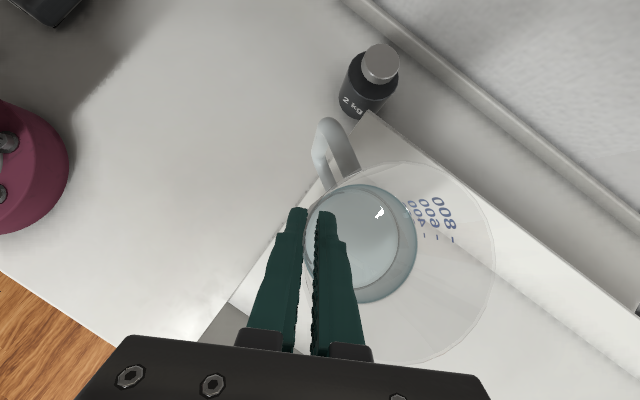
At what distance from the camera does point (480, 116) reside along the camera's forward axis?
0.411 m

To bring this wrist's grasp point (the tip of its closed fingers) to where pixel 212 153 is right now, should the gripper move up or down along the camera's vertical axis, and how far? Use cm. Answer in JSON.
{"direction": "up", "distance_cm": 8.0}

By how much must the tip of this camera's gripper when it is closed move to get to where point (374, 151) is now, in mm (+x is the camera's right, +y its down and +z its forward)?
(67, -68, 114)

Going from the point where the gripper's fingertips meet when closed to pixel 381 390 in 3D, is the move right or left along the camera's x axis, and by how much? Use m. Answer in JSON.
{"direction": "right", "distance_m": 0.018}

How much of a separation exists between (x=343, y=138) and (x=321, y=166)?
78 mm

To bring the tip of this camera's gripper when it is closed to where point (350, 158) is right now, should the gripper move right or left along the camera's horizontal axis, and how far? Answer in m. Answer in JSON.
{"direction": "right", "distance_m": 0.022}

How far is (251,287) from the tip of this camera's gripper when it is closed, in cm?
16.0

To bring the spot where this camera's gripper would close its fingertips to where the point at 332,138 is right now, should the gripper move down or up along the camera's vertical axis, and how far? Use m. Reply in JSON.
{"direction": "up", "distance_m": 0.048}

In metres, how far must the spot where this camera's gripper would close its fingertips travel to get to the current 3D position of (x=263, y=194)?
0.210

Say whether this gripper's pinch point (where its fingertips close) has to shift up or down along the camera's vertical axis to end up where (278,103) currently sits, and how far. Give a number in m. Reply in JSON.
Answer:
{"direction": "up", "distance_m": 0.157}

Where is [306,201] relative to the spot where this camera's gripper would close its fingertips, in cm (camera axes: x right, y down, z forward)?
(-1.0, -1.2, 12.9)

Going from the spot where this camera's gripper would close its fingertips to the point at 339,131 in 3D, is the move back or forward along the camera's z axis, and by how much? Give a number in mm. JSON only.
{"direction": "back", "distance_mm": 28}

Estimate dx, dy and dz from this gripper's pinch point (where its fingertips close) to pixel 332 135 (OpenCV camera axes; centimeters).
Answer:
(1.3, -5.0, -2.8)

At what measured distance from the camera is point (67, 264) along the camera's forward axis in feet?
1.073

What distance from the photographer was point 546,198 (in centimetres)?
41.4

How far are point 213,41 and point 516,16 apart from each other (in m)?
0.387

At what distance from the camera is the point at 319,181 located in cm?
30.0

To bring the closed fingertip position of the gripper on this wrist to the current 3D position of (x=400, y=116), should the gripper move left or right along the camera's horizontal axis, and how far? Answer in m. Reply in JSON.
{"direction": "right", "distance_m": 0.132}

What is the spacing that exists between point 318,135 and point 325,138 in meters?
0.016

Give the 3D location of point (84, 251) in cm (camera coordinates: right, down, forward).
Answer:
(-30.9, 6.8, 33.0)
